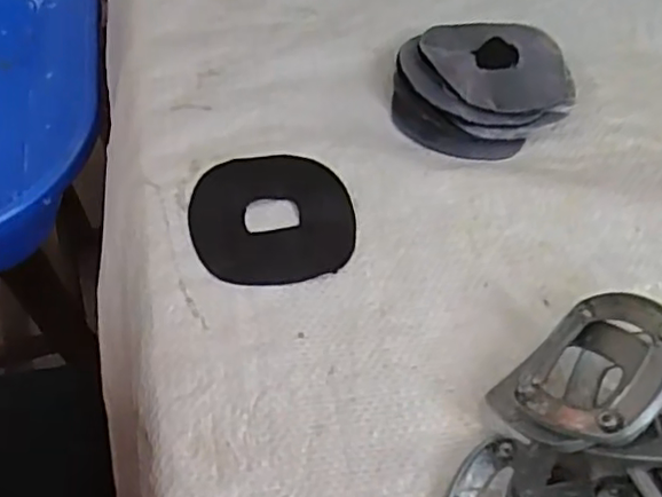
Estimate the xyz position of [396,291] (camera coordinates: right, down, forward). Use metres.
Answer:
(0.030, 0.020, 0.334)

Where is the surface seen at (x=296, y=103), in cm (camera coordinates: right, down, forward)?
(-2.0, -8.3, 39.5)

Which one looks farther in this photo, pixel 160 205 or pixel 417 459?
pixel 160 205

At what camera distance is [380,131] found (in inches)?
15.52

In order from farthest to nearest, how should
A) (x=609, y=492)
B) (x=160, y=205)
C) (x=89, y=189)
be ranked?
(x=89, y=189)
(x=160, y=205)
(x=609, y=492)

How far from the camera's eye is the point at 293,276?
1.081ft

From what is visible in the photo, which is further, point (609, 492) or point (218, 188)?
point (218, 188)

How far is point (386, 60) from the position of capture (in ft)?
1.381

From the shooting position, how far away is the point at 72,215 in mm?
1118

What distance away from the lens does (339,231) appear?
346 mm

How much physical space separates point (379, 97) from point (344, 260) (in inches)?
4.66

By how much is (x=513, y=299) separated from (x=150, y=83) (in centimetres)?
23.5

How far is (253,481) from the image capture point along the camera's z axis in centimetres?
27.7

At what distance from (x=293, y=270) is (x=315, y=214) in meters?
0.036

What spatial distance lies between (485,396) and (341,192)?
0.403ft

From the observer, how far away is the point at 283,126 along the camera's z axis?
38.3 cm

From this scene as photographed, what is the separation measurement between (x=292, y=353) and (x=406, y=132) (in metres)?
0.152

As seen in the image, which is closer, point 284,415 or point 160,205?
point 284,415

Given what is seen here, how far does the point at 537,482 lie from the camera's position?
278mm

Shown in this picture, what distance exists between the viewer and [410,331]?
323mm

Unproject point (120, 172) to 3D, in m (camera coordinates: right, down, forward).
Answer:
(-0.116, -0.042, 0.372)

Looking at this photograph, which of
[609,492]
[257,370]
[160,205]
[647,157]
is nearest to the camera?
[609,492]

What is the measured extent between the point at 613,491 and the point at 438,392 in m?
0.074
